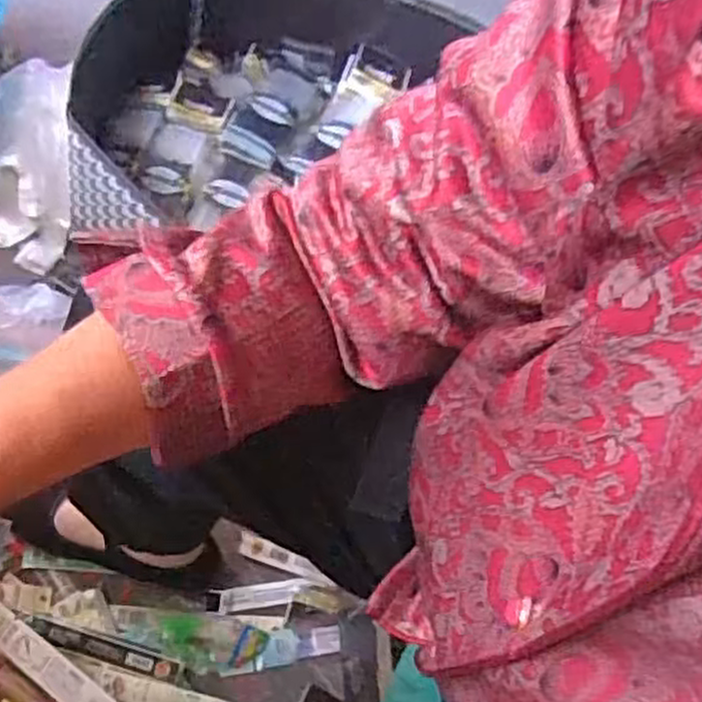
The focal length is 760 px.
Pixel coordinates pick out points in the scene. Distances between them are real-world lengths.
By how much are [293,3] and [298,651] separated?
71.8 centimetres

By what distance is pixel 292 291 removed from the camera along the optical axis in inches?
12.38

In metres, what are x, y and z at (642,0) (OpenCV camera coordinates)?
(0.059, -0.072, 0.213)

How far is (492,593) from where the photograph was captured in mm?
274

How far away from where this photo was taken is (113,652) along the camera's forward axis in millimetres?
666

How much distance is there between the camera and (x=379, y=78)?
3.275 feet

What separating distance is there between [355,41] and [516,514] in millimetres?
826

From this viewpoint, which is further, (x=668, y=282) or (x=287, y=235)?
(x=287, y=235)

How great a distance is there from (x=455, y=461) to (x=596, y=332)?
8.2 cm

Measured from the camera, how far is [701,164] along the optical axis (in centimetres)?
20.3

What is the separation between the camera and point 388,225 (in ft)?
0.972

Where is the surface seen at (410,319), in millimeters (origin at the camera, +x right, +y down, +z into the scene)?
(18, -8, 309)

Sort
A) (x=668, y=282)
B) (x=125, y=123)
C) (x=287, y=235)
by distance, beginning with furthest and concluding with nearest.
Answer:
1. (x=125, y=123)
2. (x=287, y=235)
3. (x=668, y=282)

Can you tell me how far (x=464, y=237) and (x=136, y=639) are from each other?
21.88 inches

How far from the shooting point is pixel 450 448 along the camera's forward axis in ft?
0.975

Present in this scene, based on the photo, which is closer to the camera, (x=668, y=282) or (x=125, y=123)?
(x=668, y=282)

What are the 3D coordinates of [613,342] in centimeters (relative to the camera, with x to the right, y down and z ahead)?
(6.4, 0.2, 22.6)

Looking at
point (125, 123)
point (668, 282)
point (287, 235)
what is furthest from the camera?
point (125, 123)

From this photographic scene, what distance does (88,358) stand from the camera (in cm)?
27.3

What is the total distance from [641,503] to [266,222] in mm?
170

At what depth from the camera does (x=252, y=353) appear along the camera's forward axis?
30.3 cm

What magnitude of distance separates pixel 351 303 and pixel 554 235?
0.080 meters
